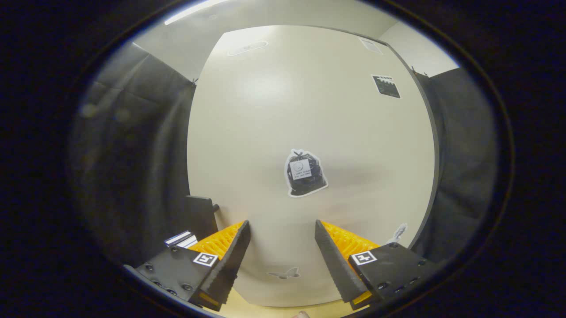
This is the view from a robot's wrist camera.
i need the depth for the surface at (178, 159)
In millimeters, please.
Estimated at 671 mm.
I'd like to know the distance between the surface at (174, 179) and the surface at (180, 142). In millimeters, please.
251 mm
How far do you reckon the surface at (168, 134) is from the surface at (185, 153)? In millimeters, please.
Approximately 185 mm.
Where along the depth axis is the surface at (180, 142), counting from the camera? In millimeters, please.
Looks like 688 mm.
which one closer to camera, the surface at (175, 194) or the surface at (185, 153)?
Pretty sure it's the surface at (175, 194).
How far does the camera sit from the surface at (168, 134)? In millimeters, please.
Close to 592 mm.
